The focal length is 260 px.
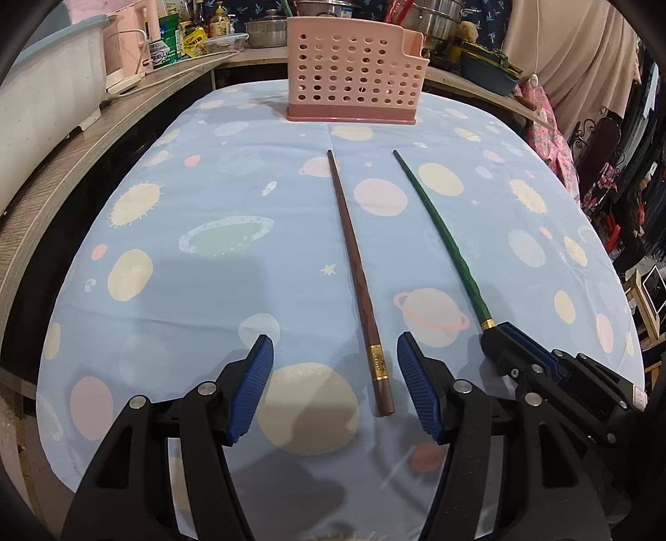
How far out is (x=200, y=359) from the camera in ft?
0.42

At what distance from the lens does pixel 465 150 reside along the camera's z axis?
29.2cm

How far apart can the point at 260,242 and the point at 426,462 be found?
17.8cm

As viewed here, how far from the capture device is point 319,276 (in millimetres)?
165

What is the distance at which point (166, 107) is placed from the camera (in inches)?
12.23

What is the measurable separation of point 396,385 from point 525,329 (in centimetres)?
11.4

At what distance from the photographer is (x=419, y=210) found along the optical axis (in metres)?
0.21

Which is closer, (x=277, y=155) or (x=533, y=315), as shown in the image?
(x=533, y=315)

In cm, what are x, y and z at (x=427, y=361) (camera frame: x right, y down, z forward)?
(3.6, 3.6, 9.0)

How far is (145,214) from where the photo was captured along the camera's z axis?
0.614ft

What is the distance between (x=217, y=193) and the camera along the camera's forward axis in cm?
20.4

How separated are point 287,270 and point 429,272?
0.10 metres

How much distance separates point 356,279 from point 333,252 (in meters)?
0.03

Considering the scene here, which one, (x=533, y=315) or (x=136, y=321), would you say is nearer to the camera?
(x=136, y=321)

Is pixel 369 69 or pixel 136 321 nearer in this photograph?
pixel 136 321

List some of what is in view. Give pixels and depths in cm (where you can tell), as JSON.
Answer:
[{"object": "pink basket", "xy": [353, 71], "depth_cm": 24.4}, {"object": "bottles", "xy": [219, 23]}]

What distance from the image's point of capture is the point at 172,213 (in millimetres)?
188

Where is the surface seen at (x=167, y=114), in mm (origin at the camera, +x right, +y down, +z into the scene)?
(-301, -281, 325)
